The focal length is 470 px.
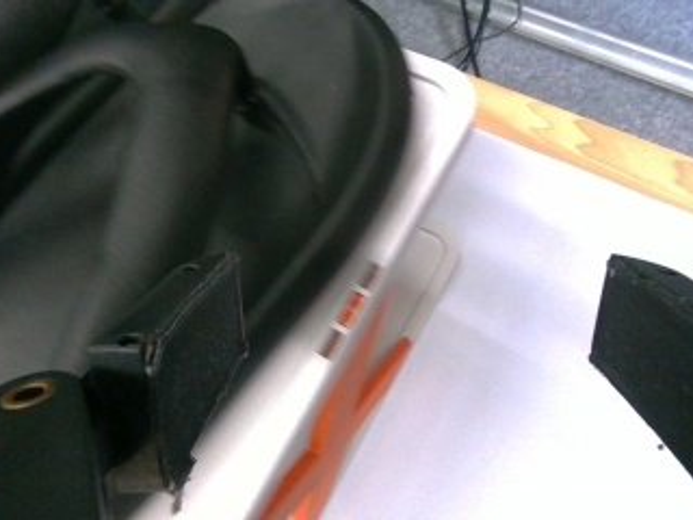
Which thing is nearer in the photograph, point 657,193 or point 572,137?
point 657,193

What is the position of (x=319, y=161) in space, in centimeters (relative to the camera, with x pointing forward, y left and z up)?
(16.2, 0.9, 3.4)

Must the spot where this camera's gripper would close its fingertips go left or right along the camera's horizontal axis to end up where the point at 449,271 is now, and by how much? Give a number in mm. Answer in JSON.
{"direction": "right", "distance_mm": 56}

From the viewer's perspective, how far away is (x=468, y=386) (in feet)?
0.998

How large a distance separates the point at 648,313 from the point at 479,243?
25.7cm

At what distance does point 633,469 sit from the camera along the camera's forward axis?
0.898 ft

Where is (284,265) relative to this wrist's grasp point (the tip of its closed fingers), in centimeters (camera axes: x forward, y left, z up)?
(4.2, 3.5, 0.5)

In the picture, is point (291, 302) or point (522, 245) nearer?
point (291, 302)

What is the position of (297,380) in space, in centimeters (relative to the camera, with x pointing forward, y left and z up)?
(15.9, 1.6, -4.0)

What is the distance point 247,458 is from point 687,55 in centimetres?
137.3

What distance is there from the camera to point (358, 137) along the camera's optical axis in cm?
16.5

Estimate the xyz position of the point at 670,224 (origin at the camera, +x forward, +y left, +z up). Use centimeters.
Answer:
(31.4, -22.6, 2.5)

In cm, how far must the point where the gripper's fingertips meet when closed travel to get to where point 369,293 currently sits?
5.5

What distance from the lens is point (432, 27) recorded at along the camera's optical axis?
124.1 cm

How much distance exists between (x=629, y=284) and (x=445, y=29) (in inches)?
51.91

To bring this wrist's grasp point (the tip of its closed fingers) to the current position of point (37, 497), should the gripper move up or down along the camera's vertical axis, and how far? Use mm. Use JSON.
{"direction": "down", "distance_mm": 17}

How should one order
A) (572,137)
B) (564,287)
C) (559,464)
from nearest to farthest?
(559,464), (564,287), (572,137)

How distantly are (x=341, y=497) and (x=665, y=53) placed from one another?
128.4 cm

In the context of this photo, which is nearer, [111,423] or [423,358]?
[111,423]

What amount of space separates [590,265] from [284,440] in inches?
10.00

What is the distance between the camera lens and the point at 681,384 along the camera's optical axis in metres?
0.073

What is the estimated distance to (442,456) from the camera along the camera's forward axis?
0.294 m

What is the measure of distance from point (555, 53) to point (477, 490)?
1.179 metres

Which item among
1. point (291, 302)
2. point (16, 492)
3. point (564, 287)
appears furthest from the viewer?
point (564, 287)

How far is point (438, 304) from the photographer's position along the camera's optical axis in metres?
0.324

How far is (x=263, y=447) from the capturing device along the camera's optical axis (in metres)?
0.154

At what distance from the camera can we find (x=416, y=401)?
30.7 centimetres
